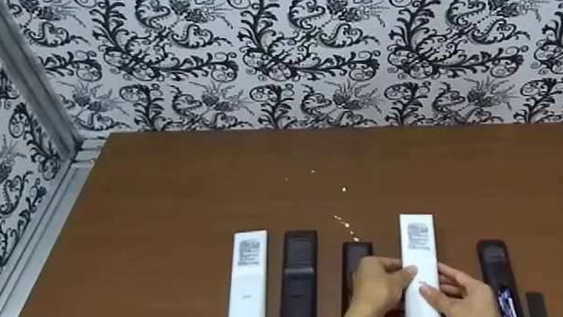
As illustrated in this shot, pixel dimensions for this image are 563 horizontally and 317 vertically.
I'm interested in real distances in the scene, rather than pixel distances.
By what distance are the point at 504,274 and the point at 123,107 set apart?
27.81 inches

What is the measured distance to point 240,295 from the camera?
690 mm

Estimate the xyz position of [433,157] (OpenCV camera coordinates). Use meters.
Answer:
(0.271, -0.001, 0.837)

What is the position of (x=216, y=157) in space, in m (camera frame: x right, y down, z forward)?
(-0.116, -0.004, 0.916)

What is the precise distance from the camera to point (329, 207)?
31.46 inches

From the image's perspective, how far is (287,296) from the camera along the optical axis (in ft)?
2.271

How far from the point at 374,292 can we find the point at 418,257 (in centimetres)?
13.7

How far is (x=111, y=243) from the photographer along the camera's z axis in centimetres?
81.0

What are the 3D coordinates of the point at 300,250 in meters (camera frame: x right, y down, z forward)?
(0.030, 0.135, 0.733)

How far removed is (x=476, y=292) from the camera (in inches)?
23.45

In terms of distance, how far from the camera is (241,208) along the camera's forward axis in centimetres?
81.9

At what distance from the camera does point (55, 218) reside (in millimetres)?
886

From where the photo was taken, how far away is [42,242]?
2.820ft

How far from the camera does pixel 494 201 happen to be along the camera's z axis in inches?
30.29
